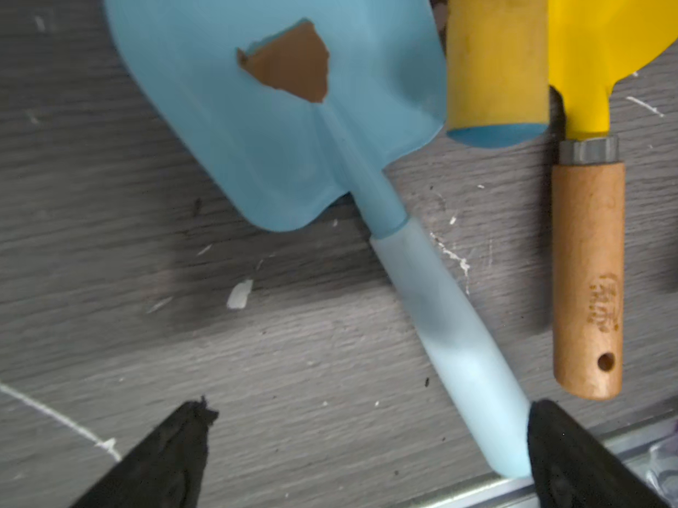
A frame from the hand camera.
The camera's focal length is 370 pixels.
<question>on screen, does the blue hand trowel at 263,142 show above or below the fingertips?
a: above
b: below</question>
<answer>a</answer>
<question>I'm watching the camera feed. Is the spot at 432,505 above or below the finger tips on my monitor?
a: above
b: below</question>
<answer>b</answer>
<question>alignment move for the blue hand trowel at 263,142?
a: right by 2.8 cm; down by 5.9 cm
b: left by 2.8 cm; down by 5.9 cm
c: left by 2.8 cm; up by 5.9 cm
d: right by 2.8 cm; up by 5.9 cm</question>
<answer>c</answer>
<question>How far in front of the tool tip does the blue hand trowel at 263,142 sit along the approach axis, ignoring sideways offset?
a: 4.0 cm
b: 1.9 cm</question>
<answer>a</answer>
